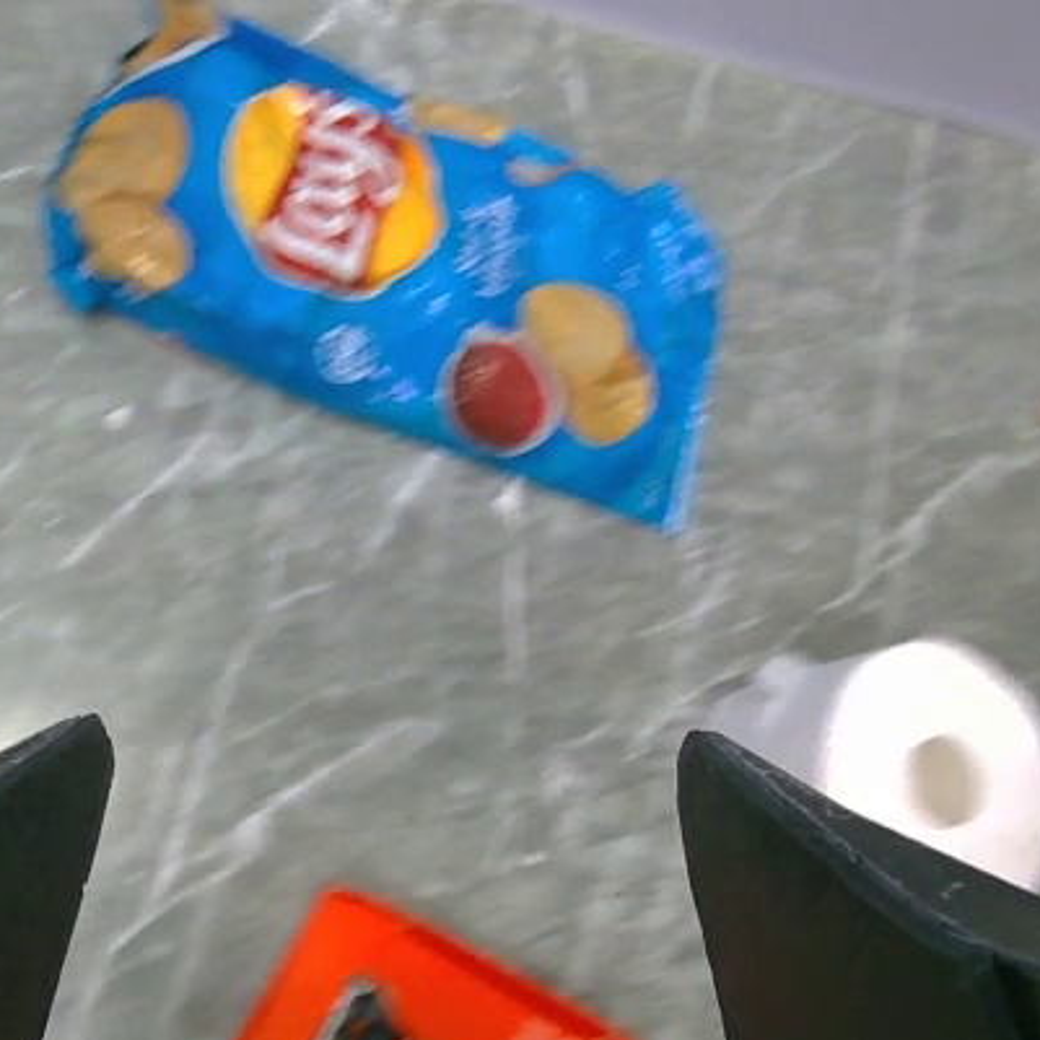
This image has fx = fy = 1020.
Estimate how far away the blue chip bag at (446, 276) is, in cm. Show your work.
True size ≈ 30.0 cm
Endpoints: (75, 129), (705, 378)
Size in pixels = √((705 - 75)² + (378 - 129)²) = 677 px
Distance from the camera = focal length × true size / size in pixels = 1020 × 30.0 / 677 = 45.2 cm
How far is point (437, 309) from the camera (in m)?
0.446
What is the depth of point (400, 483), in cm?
45.9
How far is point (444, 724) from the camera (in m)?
0.439
